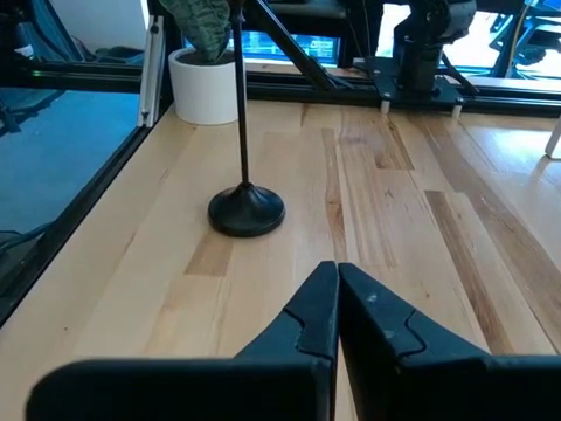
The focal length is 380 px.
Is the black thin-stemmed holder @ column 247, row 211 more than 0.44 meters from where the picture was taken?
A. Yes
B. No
B.
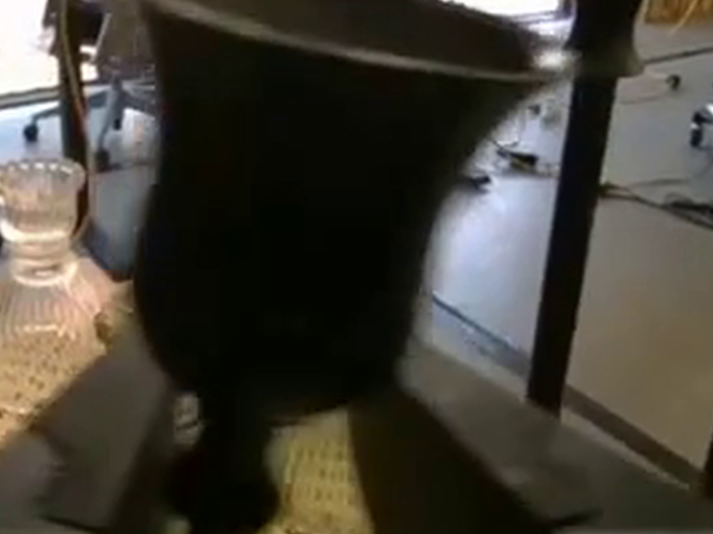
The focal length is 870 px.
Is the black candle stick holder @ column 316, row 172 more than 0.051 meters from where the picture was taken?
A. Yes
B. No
A.
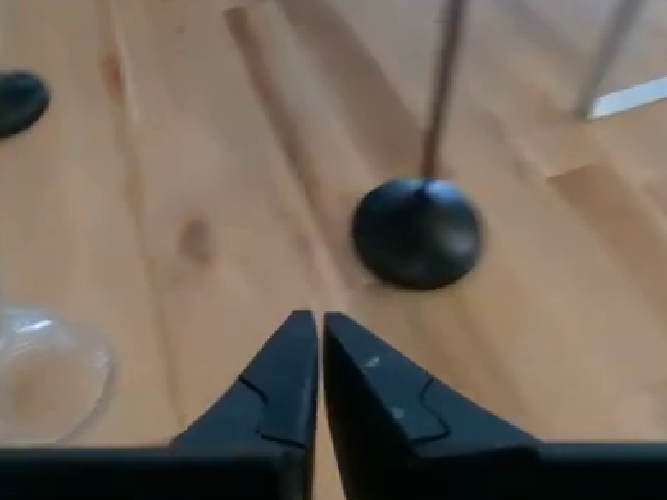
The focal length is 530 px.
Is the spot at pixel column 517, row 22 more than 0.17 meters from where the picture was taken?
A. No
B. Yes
B.
